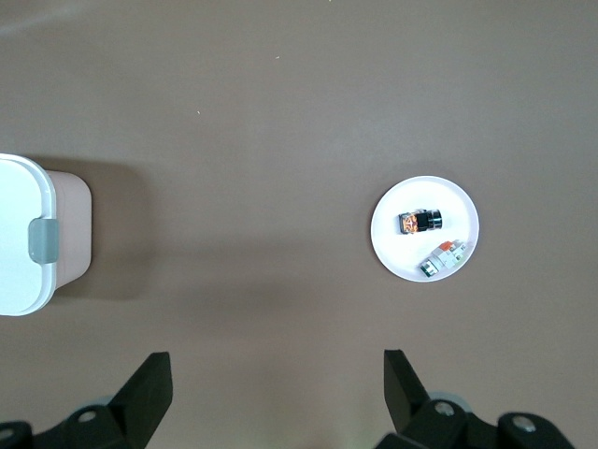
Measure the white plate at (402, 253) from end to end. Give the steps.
Real size ≈ 18.5 cm
Endpoints: (371, 229), (478, 229)
Size in the image = 478 - 371 = 107 px
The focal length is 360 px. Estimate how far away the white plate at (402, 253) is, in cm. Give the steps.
Depth = focal length × real size / size in the image = 360 × 18.5 / 107 = 62.2 cm
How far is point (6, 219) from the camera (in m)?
0.512
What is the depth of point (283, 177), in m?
0.642
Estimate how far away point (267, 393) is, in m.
0.691
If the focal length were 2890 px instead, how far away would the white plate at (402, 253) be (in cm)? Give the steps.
Depth = focal length × real size / size in the image = 2890 × 18.5 / 107 = 499.7 cm
